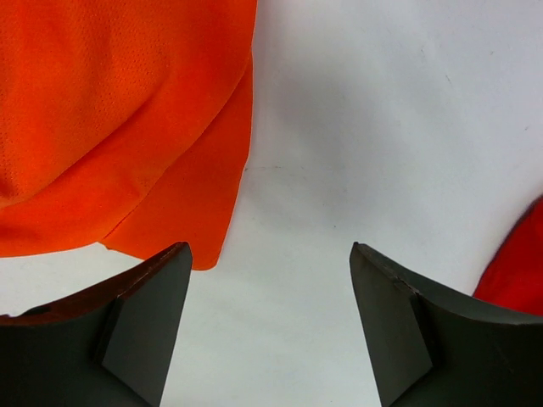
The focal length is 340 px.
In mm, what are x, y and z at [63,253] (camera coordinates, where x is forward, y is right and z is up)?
(212, -132, -33)

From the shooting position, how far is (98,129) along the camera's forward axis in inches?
5.72

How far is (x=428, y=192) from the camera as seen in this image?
0.718 ft

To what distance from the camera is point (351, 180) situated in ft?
0.676

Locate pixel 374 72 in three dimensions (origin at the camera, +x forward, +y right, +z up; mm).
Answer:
(170, 54, 66)

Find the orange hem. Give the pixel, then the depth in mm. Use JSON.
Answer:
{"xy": [170, 170], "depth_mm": 178}

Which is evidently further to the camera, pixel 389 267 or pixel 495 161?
pixel 495 161

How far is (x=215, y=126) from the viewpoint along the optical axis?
0.168m

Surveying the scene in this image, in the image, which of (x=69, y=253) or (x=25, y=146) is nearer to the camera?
(x=25, y=146)

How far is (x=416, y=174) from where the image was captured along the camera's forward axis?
0.687ft

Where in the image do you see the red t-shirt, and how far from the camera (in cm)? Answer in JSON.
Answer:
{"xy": [517, 270], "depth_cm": 25.1}

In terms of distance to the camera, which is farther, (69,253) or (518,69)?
(69,253)

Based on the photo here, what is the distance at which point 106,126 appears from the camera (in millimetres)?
146

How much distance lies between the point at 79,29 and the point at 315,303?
0.236m

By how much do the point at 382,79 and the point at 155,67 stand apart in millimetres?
111

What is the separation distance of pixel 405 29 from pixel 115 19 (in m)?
0.129

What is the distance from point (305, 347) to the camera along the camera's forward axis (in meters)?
0.308

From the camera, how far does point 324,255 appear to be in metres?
0.241

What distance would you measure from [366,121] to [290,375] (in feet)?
0.876
